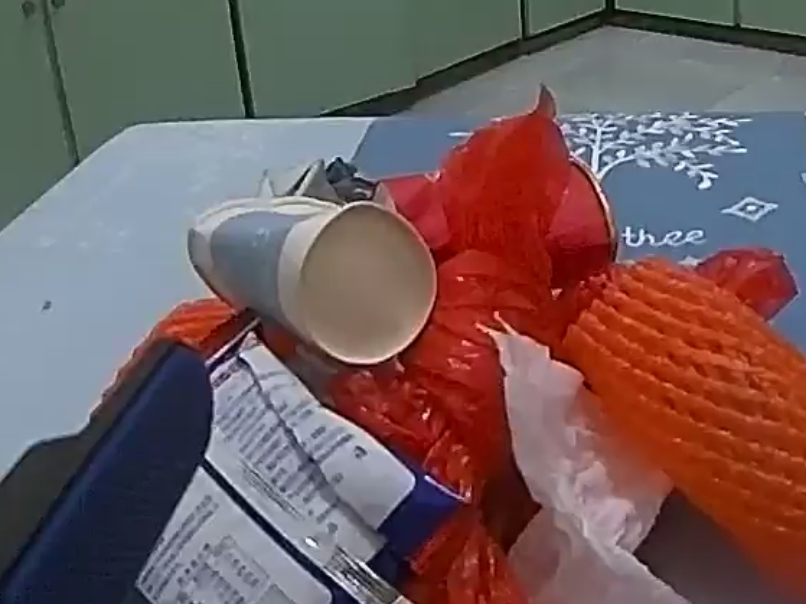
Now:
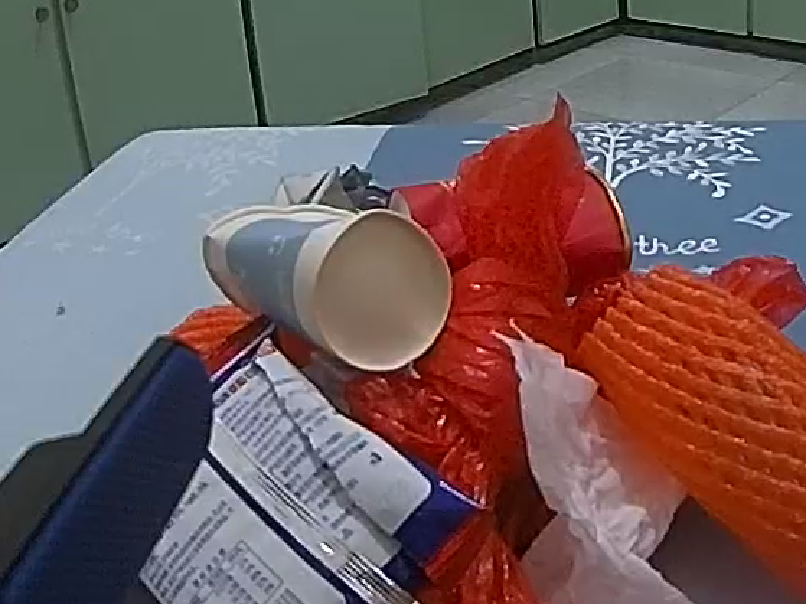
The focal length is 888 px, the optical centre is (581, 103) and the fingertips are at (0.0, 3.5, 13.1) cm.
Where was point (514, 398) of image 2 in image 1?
[499, 391]
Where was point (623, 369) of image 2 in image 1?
[609, 362]
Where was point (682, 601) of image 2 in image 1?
[669, 595]
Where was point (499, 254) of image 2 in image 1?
[484, 246]
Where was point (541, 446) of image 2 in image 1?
[526, 439]
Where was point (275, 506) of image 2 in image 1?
[260, 501]
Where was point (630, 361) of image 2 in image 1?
[616, 353]
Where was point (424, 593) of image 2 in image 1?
[410, 587]
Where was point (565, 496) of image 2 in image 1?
[551, 490]
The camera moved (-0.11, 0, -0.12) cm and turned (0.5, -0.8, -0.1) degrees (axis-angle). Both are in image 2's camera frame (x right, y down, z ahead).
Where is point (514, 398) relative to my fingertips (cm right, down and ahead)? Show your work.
In image 1: (499, 391)
Lens distortion: small
With the camera's turn undone = (499, 391) rotated by (-0.5, 0.8, 0.1) degrees = (511, 399)
Disparity in x = 511 − 514 = -3 px, too small to triangulate
Depth by eye ≈ 26.8 cm
Right of the camera ≈ -2.1 cm
Down from the camera ≈ 9.3 cm
Offset = (right, down, depth) − fingertips = (-2.1, 9.3, 26.8) − (0.0, 3.5, 13.1) = (-2.1, 5.8, 13.7) cm
Between the fingers? no
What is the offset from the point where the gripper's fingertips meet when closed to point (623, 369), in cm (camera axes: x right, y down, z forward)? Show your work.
In image 1: (609, 362)
Lens distortion: small
With the camera's turn undone = (609, 362) rotated by (-0.5, 0.8, 0.1) degrees = (621, 371)
Disparity in x = 621 − 623 = -2 px, too small to triangulate
Depth by eye ≈ 27.7 cm
Right of the camera ≈ 1.4 cm
Down from the camera ≈ 8.6 cm
Offset = (right, down, depth) − fingertips = (1.4, 8.6, 27.7) − (0.0, 3.5, 13.1) = (1.4, 5.1, 14.6) cm
Between the fingers? no
